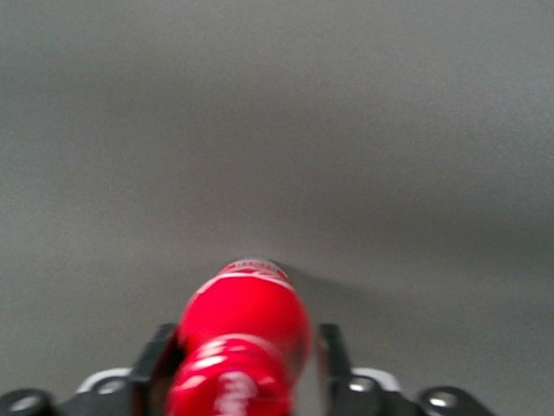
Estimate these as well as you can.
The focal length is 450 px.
Query: how far is it the spot at pixel (96,368) to the coke bottle at (237,358)
Answer in inches. A rough figure will do.
Result: About 8 inches apart.
Query: Which sits further from the lens, the spot at pixel (170,252) or the coke bottle at (237,358)?
Result: The spot at pixel (170,252) sits farther back.
Query: distance from camera to the spot at pixel (96,368) in inches? A rough figure will do.
Result: Depth: 11 inches.
Query: What's the camera depth reading for the spot at pixel (543,58) in inches? A rough figure will do.
Result: 12 inches or so.
Query: The spot at pixel (170,252) and the spot at pixel (107,67): distance in inches? A rough figure will do.
Result: Looks like 5 inches.
